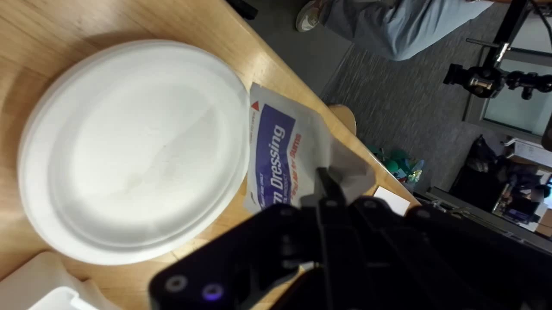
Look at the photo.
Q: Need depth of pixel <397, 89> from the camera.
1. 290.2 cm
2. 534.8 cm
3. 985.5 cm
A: 1
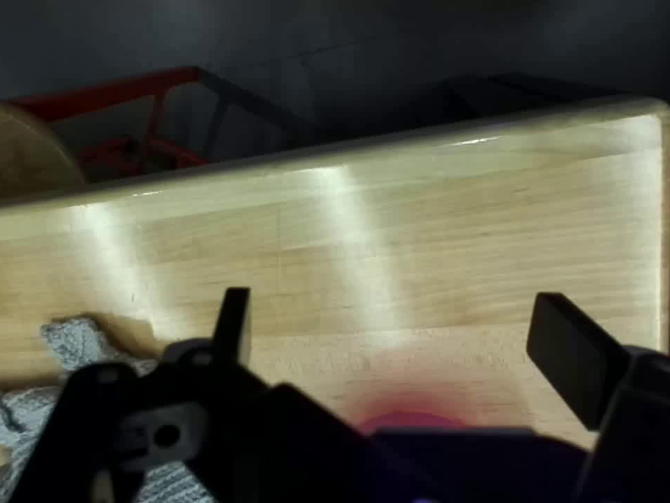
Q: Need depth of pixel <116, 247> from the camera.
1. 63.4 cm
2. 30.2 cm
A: 2
